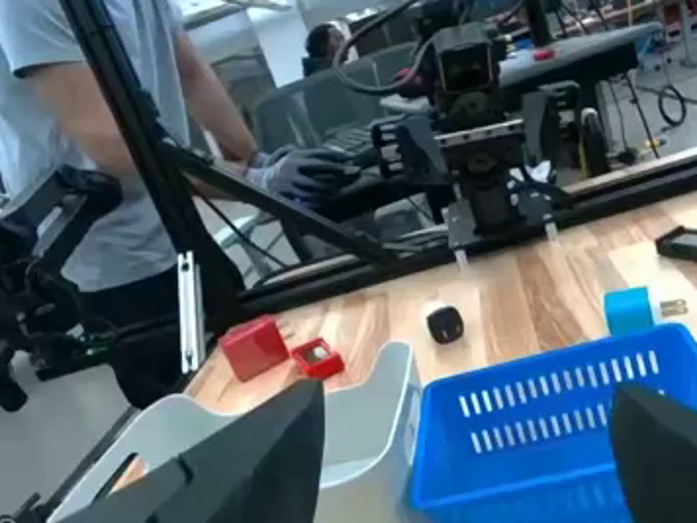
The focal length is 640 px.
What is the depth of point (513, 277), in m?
0.658
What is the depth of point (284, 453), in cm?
8.2
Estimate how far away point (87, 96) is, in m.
0.765
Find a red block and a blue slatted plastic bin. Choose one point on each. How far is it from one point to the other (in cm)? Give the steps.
Red block: at (255, 347), depth ~ 63.3 cm
Blue slatted plastic bin: at (541, 484), depth ~ 28.3 cm
Difference across the image ~ 21.6 cm
Depth difference = 63.3 - 28.3 = 35.0 cm
Total distance = sqrt(difference across the image**2 + depth difference**2) = sqrt(21.6**2 + 35.0**2) = 41.1 cm
